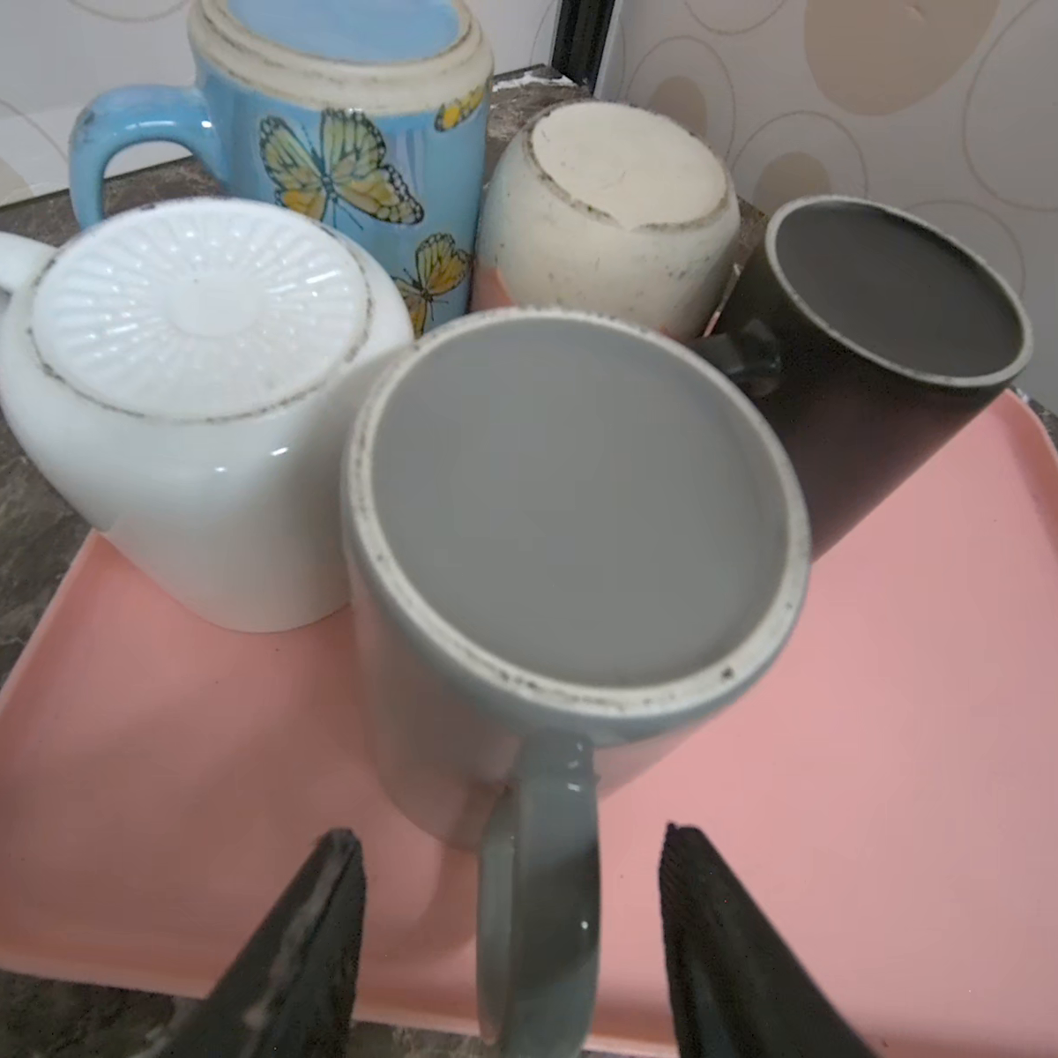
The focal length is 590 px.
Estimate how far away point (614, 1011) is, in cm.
15.1
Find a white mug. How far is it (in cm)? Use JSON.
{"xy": [186, 343], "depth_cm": 12.9}
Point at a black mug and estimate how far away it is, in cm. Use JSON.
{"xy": [868, 336], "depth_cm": 15.5}
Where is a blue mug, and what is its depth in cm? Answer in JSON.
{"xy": [333, 112], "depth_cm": 15.0}
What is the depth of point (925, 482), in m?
0.268
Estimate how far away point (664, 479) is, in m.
0.101
